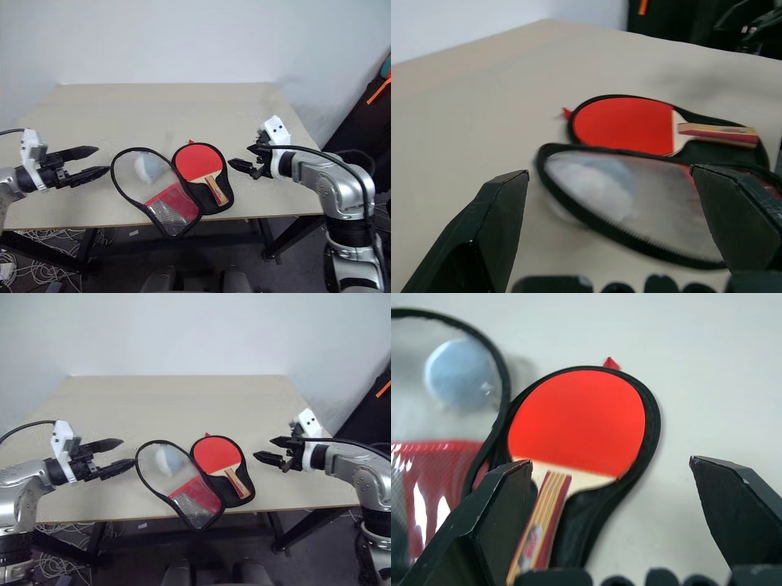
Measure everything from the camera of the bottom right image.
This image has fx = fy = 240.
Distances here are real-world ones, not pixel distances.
The distance of the point at (465, 449) from the point at (506, 445) is about 4.6 cm.
The distance of the point at (429, 478) from the point at (696, 460) is about 25.4 cm.
The distance of the point at (537, 479) from the point at (733, 542) is about 18.0 cm.
Between the point at (733, 542) and the point at (506, 445), the one closer to the camera is the point at (733, 542).
The z-distance from the camera to the point at (429, 478) is 24.7 cm.
From the camera, the point at (465, 449) is more distant than the point at (696, 460) by 15.9 cm.
